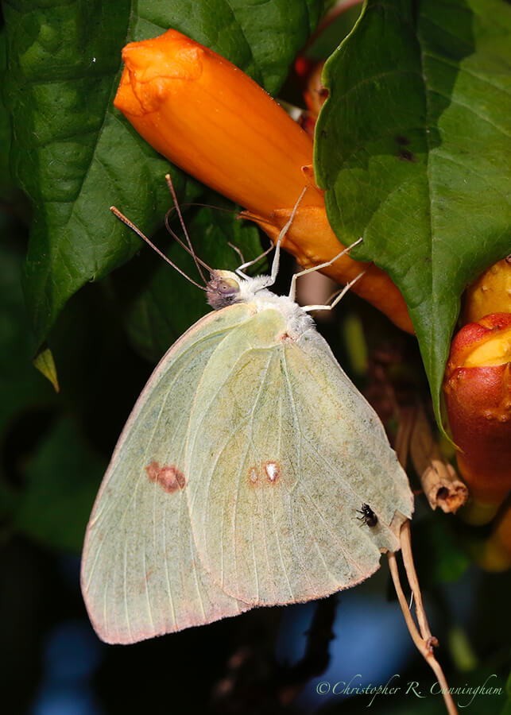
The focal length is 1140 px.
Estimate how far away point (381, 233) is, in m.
0.099
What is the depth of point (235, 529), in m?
0.122
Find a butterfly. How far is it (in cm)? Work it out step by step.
Position in the image: (240, 474)
Edges: (129, 643), (338, 296)
Apparent size = √((338 − 129)² + (643 − 296)²) = 405 px
Physical size ≈ 4.3 cm
Distance from the camera = focal length × physical size ÷ apparent size = 1140 × 4.3 ÷ 405 = 12.1 cm
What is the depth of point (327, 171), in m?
0.097
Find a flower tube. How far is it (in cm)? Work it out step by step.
Position in the image: (238, 151)
Edges: (131, 44), (412, 330)
Apparent size = √((412 − 131)² + (330 − 44)²) = 401 px
Physical size ≈ 3.7 cm
Distance from the camera = focal length × physical size ÷ apparent size = 1140 × 3.7 ÷ 401 = 10.5 cm
